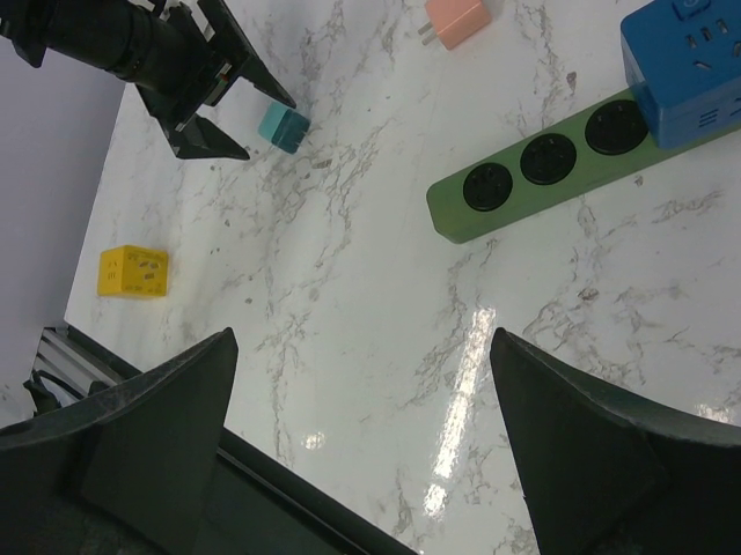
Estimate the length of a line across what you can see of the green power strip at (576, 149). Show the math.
Actual size ≈ 5.1 cm
Opposite edges: (564, 121), (593, 189)
Apparent size = √((593 − 564)² + (189 − 121)²) = 74 px
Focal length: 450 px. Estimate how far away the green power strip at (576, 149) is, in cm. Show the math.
Distance = focal length × actual size / apparent size = 450 × 5.1 / 74 = 31.0 cm
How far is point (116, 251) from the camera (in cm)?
55.5
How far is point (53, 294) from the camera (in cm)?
76.9
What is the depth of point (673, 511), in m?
0.061
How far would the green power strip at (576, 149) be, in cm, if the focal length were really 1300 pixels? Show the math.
Distance = focal length × actual size / apparent size = 1300 × 5.1 / 74 = 89.6 cm
